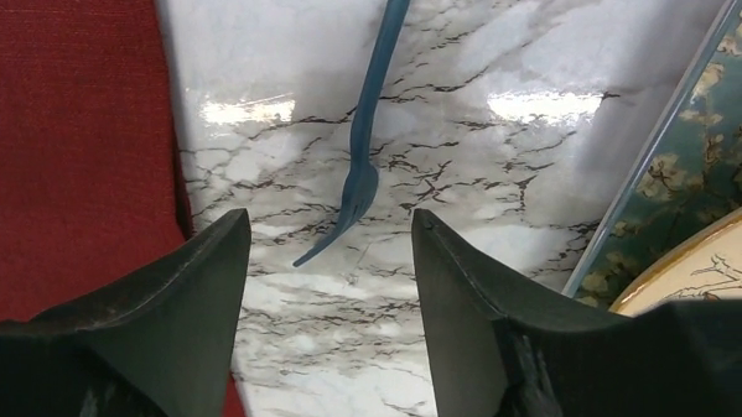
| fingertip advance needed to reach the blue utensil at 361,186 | 2.6 centimeters. |
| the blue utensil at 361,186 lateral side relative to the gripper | Right. |
